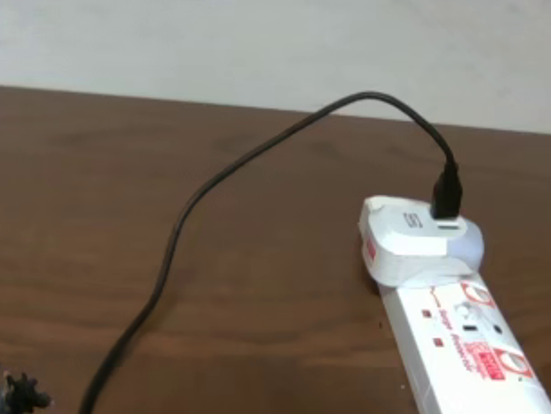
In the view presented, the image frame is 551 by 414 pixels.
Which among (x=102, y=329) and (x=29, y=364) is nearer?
(x=29, y=364)

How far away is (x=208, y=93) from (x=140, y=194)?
0.655 feet

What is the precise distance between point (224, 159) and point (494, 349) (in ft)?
0.936

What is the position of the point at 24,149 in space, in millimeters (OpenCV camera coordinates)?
(-210, -49, 494)

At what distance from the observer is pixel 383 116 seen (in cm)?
62.8

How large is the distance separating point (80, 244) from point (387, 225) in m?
0.201

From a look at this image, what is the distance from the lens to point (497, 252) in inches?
17.20

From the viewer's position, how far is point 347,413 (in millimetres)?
299

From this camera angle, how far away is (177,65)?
59.7 cm

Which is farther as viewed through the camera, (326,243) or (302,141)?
(302,141)

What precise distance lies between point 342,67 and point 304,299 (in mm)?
315

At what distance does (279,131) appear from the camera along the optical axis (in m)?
0.574

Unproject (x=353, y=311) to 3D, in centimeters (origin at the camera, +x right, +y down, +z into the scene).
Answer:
(4.8, 6.5, 36.3)

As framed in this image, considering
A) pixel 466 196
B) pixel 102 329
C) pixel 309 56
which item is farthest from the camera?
pixel 309 56

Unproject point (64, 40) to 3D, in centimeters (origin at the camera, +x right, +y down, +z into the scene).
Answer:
(-20.8, -16.4, 57.7)

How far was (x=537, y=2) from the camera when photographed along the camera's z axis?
0.576 m

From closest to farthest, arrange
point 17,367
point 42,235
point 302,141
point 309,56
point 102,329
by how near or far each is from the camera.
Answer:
point 17,367
point 102,329
point 42,235
point 302,141
point 309,56

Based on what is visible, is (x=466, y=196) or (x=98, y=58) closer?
(x=466, y=196)

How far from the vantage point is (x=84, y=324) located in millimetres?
332

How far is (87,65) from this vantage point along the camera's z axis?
0.592 meters

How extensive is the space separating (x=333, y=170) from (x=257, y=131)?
0.096 metres

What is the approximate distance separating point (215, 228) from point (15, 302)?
0.141 metres

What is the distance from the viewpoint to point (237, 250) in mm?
406
